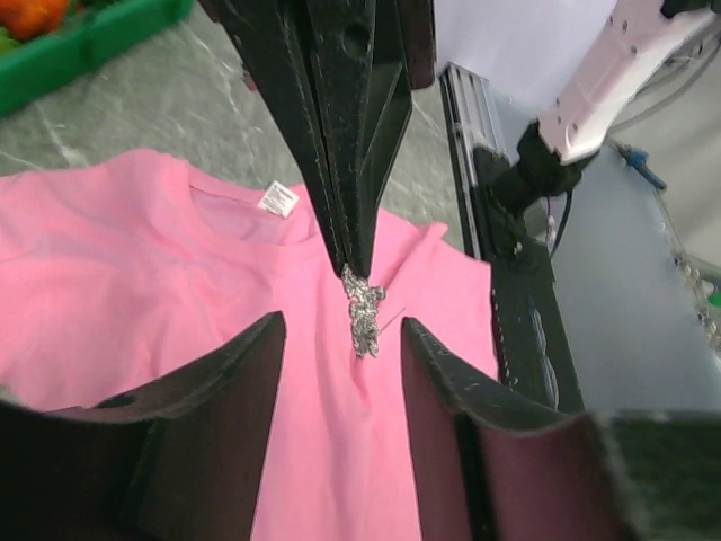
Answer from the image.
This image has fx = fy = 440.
<question>Could you work out how far sideways the hand must move to line up with the green bin at pixel (43, 64)? In metres, please. Return JSON. Use signs: + is right.</question>
<answer>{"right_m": -0.252}</answer>
<question>Should the TCP slide left or right to align with the pink cloth at pixel (139, 259)? Return JSON.</question>
<answer>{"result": "left"}</answer>
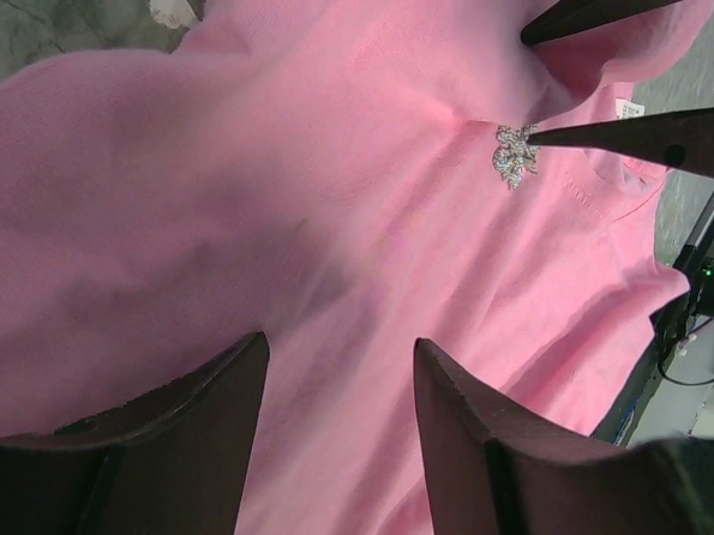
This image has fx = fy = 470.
<question>Could you work out how far sideways the hand must move to line up with the garment at pixel (287, 179)? In metres, please. Return JSON. Count right as positive.</question>
<answer>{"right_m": -0.015}</answer>
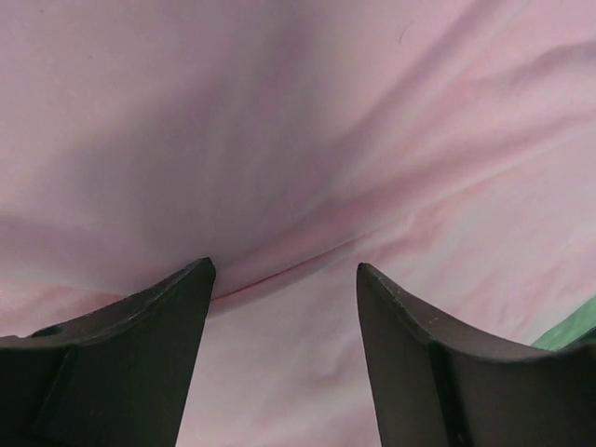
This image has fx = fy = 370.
<question>Could you work out how far sideways the hand must move to line up with the cloth at pixel (296, 142)? In metres, please. Return JSON. Use signs: + is right.</question>
<answer>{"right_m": 0.005}</answer>
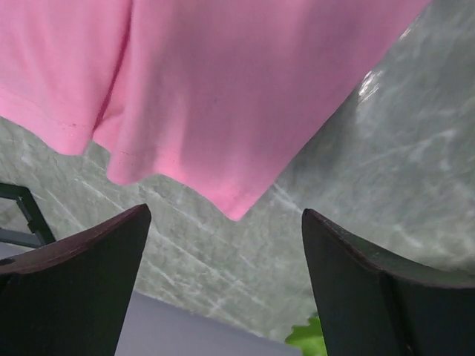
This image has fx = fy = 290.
<question>Could you work out how far sideways the hand must move to line up with the garment at pixel (203, 93)? In metres, please. Return JSON. Use signs: + is right.</question>
<answer>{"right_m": -0.012}</answer>
